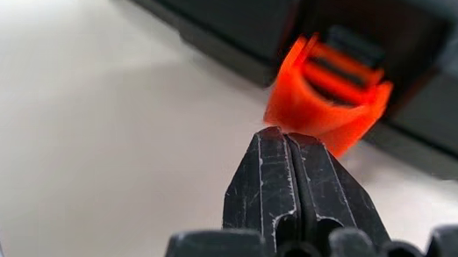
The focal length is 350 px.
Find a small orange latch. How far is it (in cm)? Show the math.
Position in the image: (329, 103)
Edges: (277, 73), (375, 122)
Apparent span = √((375 - 277)² + (122 - 73)²) = 110 px
Actual span ≈ 3.0 cm
Distance from the camera = focal length × actual span / apparent span = 350 × 3.0 / 110 = 9.5 cm
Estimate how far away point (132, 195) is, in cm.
11.9
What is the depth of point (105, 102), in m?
0.131
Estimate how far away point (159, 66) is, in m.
0.136
